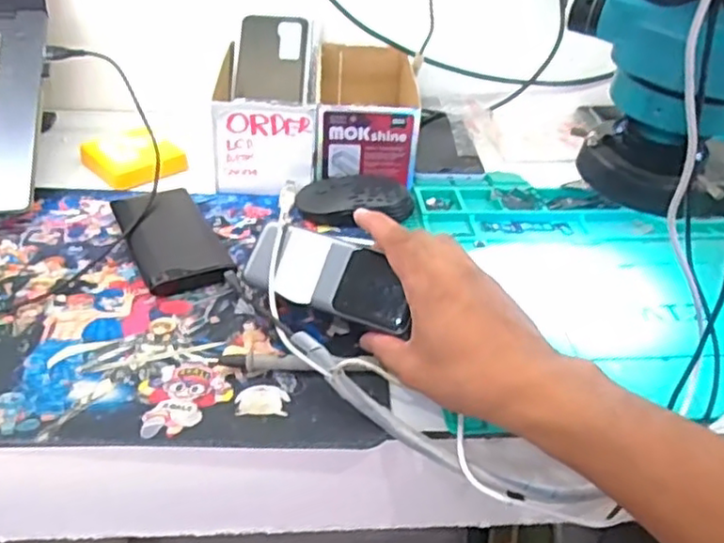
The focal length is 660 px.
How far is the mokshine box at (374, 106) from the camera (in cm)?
69.5
